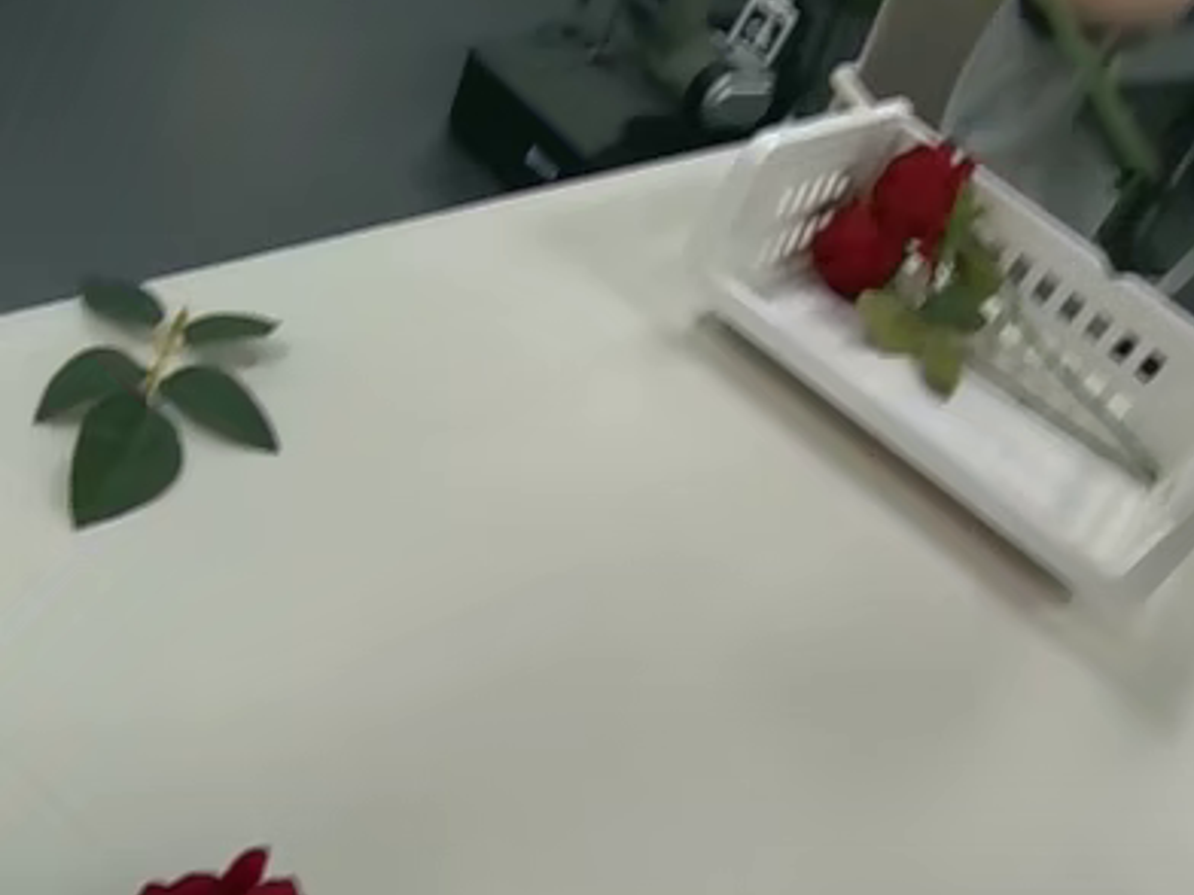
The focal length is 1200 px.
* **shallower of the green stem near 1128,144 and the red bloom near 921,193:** The green stem.
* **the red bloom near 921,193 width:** 5.6 cm.
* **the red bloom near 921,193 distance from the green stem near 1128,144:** 44.5 cm.
